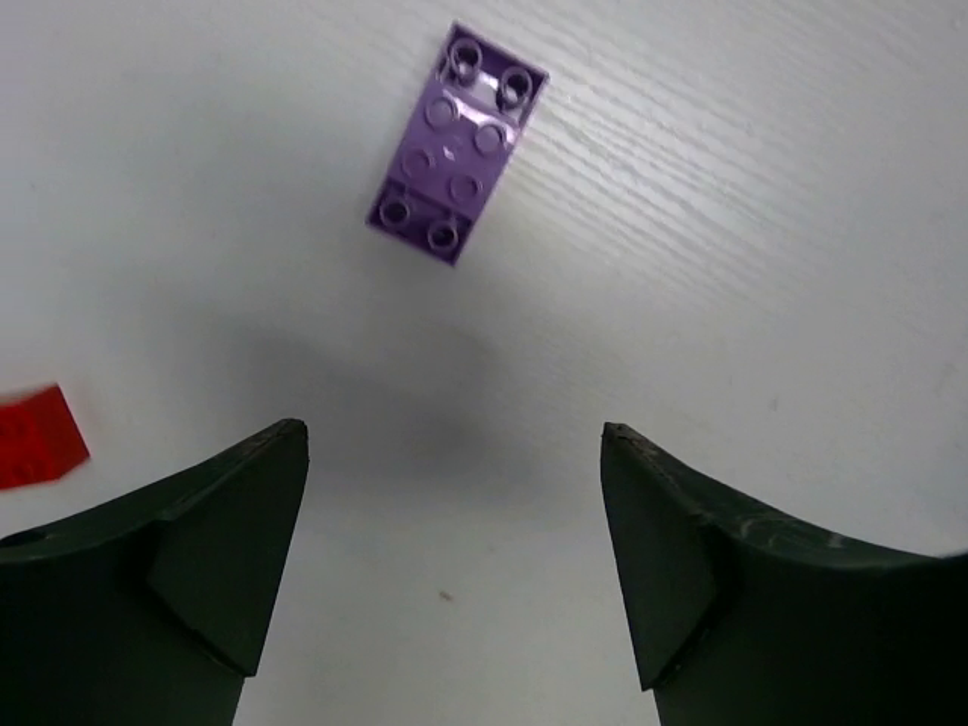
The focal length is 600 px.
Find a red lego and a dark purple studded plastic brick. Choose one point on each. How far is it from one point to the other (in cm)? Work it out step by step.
Red lego: pixel (41, 445), depth ≈ 20.9 cm
Dark purple studded plastic brick: pixel (478, 97), depth ≈ 17.5 cm
Difference across the image ≈ 18.9 cm
Depth difference = 20.9 - 17.5 = 3.4 cm
Straight-line distance = sqrt(difference across the image^2 + depth difference^2) = sqrt(18.9^2 + 3.4^2) = 19.2 cm
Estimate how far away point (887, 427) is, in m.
0.229
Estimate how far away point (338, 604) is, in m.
0.251
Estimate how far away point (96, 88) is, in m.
0.188
